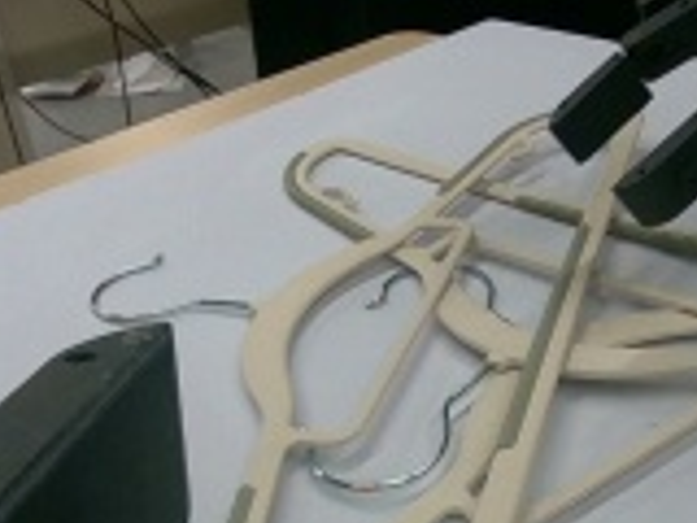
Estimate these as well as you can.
Give me the depth of the spot at pixel <41, 499>. Roughly is fine. Answer: roughly 7 centimeters
Checking: how far is the spot at pixel <285, 429> from the spot at pixel <590, 128>? Roughly is fine. Answer: roughly 16 centimeters
Say which is more distant from the camera: the spot at pixel <23, 89> or the crossing bars at <498, 442>. Answer: the spot at pixel <23, 89>
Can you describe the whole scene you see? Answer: Several cream hangers with silver metal hooks lie tangled together on a white surface with a wood-coloured edge. Dark gripper parts reach into view at the lower left and upper right. Beyond the edge, some dark cables and a pale crumpled item are visible in the background.
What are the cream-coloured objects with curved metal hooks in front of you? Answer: Clothes hangers
Give the 3D distance separating the spot at pixel <664, 429> and the crossing bars at <498, 442>. Roughly is fine. Answer: roughly 6 centimeters
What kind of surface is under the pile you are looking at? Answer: A white tabletop with a wood-coloured edge
